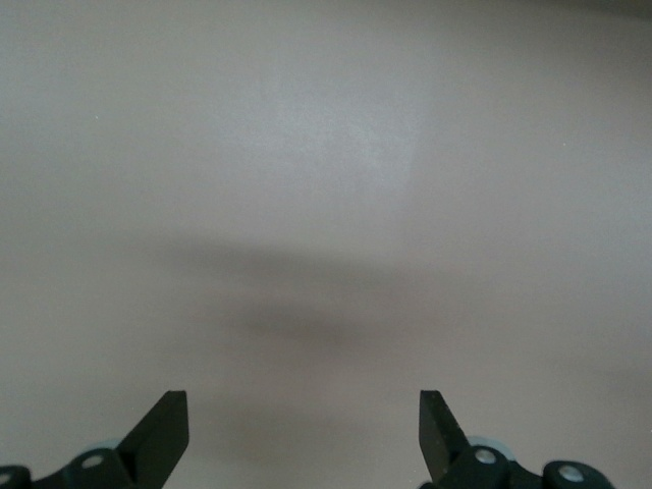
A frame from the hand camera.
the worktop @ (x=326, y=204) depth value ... 489 millimeters
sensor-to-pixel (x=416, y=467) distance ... 547 millimeters
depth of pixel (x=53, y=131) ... 463 millimeters
